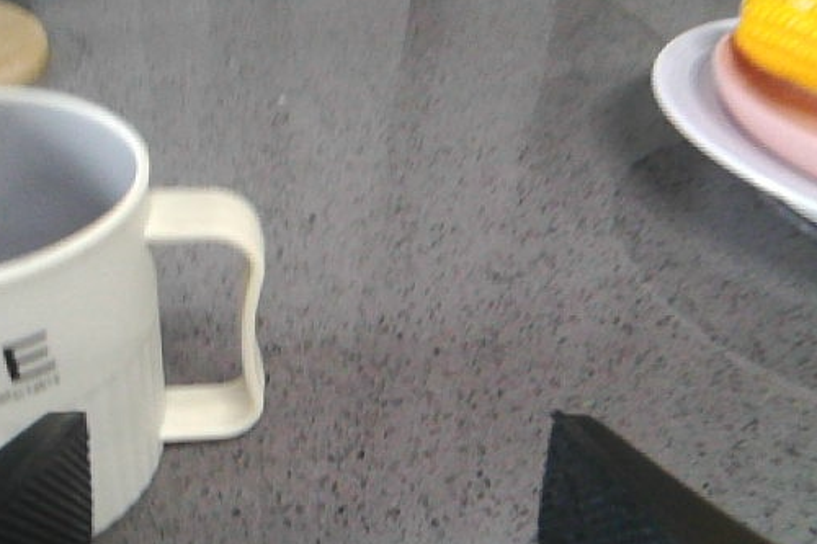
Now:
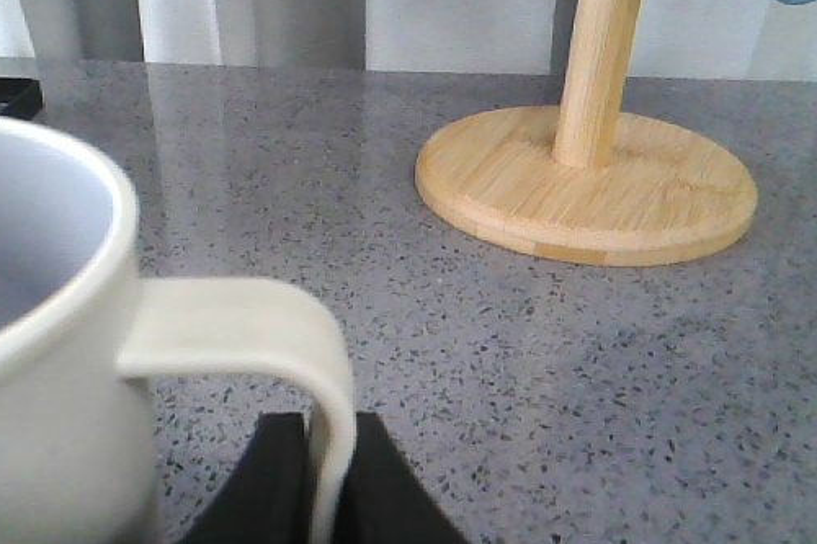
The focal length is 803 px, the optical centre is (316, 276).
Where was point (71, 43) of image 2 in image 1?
out of view
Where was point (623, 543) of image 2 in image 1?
out of view
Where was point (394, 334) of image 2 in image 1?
out of view
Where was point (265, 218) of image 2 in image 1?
out of view
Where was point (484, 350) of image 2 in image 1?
out of view
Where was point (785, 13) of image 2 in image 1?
out of view
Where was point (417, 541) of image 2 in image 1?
on the gripper
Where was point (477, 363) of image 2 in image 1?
out of view
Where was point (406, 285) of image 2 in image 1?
out of view
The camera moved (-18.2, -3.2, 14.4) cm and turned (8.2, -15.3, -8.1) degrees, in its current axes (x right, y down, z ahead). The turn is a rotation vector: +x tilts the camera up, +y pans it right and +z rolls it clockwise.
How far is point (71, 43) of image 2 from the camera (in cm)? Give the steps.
Match in image 1: out of view, so can't triangulate
Estimated depth ≈ 51.3 cm
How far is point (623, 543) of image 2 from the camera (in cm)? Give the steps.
Match in image 1: out of view, so can't triangulate
Estimated depth ≈ 18.1 cm
